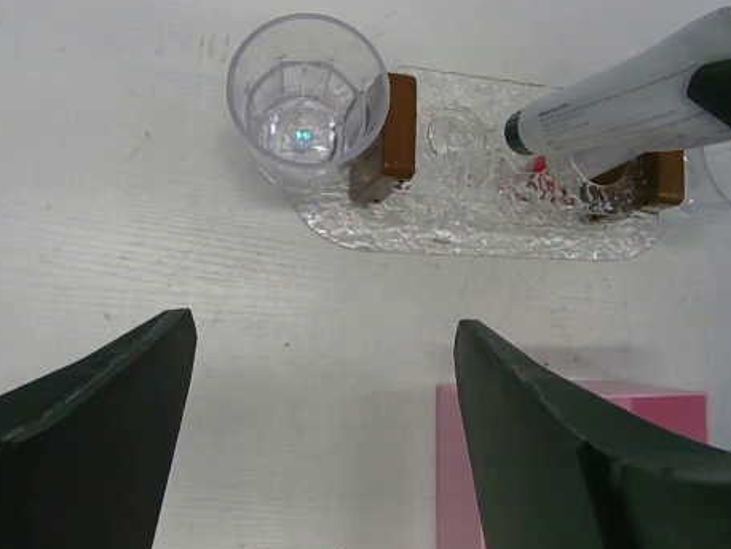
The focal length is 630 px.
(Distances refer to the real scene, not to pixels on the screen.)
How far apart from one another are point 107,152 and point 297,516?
0.835 ft

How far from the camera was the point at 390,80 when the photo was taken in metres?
0.341

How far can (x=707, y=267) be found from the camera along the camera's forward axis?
0.480 meters

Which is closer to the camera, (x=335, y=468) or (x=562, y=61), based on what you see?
(x=335, y=468)

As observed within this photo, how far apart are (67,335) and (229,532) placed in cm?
15.3

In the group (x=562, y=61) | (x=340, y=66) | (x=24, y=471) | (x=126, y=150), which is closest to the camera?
(x=24, y=471)

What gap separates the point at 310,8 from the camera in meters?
0.418

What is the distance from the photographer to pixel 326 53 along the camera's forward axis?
0.349 meters

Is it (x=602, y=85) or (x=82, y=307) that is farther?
(x=82, y=307)

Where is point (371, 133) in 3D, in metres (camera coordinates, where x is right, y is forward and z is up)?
(0.003, 0.322, 0.073)

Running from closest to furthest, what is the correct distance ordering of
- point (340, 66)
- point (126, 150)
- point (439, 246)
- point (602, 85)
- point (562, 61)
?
point (602, 85)
point (340, 66)
point (126, 150)
point (439, 246)
point (562, 61)

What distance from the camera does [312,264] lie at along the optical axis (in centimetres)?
40.6

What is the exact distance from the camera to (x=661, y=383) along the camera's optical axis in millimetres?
463

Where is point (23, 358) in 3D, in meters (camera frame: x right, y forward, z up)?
(-0.201, 0.360, -0.049)

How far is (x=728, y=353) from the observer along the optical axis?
479mm

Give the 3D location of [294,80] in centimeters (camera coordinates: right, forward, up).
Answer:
(-4.4, 37.9, 11.9)

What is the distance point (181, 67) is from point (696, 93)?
297 millimetres

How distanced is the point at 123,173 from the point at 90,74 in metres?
0.066

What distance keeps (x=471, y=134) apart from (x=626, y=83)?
175 millimetres

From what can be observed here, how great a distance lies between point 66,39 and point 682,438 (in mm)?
409

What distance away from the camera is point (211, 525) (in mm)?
379

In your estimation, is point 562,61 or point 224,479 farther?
point 562,61

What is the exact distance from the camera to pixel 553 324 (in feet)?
1.459
